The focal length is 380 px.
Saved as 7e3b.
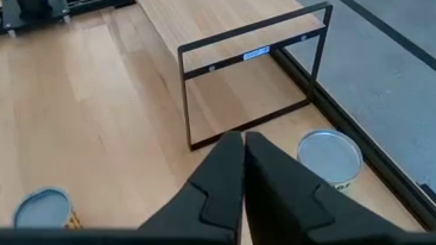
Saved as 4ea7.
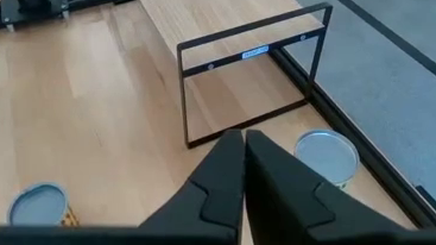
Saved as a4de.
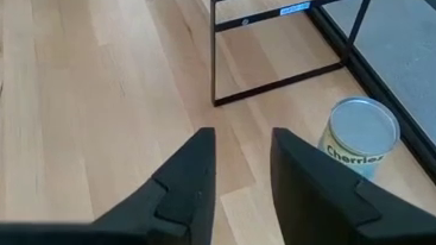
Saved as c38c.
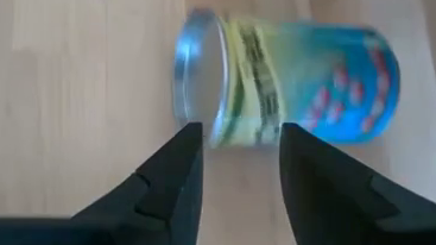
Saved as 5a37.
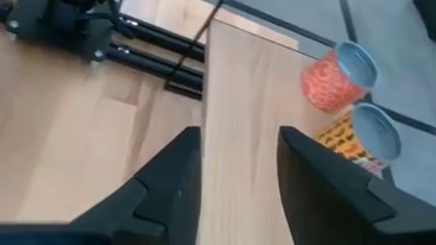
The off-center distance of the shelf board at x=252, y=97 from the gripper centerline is 4.0 cm right.
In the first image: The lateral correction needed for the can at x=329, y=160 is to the right.
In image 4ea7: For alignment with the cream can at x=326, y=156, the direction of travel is right.
